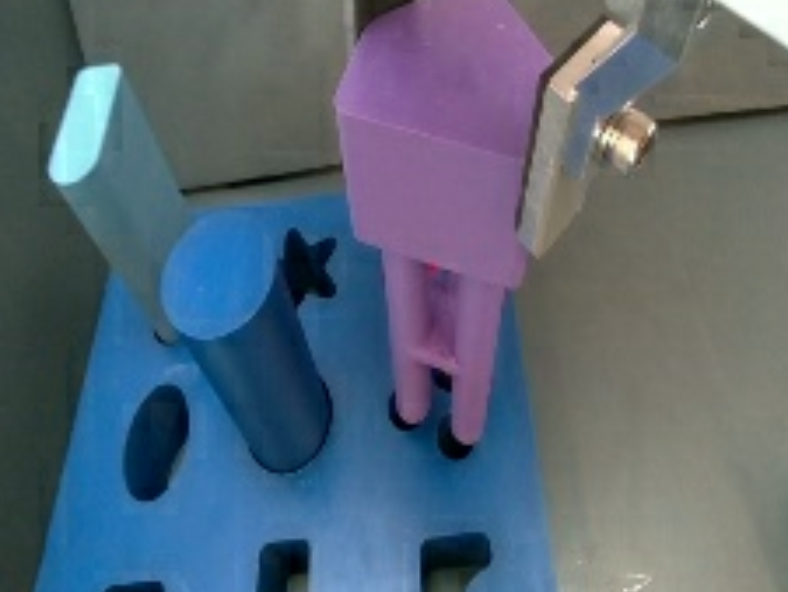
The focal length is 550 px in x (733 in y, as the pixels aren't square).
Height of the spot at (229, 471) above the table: 48 millimeters
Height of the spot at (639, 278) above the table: 0 millimeters
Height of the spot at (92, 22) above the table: 74 millimeters
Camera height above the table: 305 millimeters
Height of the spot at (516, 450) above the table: 49 millimeters
